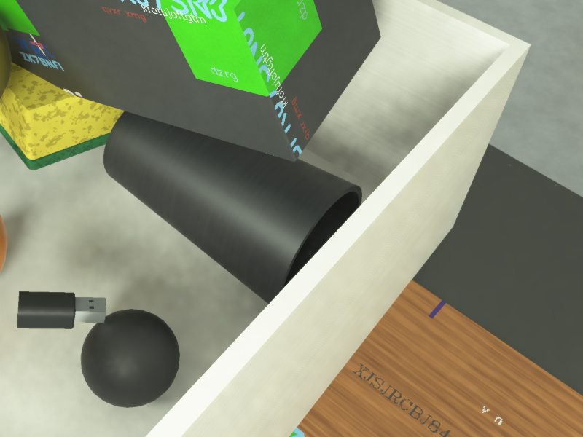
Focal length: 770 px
**Of the two, the spot at pixel (565, 111) and the ball at (130, 358), which is closest to the camera?
a: the spot at pixel (565, 111)
b: the ball at (130, 358)**
b

**please estimate depth for the plug at (57, 309)
a: 151 millimeters
b: 293 millimeters**
b

**Work out how far the cup at (231, 198) is from the plug at (57, 309).
a: 85 millimeters
b: 47 millimeters
c: 278 millimeters
d: 154 millimeters**
a

**Calculate the distance from the ball at (130, 358) to the spot at pixel (108, 44).
a: 999 millimeters
b: 494 millimeters
c: 244 millimeters
d: 121 millimeters**
d

**Between the spot at pixel (535, 166) and the cup at (231, 198), which is nearer the lens?
a: the cup at (231, 198)
b: the spot at pixel (535, 166)**
a

**How much distance lies between the spot at pixel (86, 388) and the spot at pixel (535, 166), point to point?
a: 408 millimeters
b: 1184 millimeters
c: 695 millimeters**
b

**What's the distance to the spot at pixel (86, 388) from the camera position?
a: 324 millimeters
b: 221 millimeters**
a

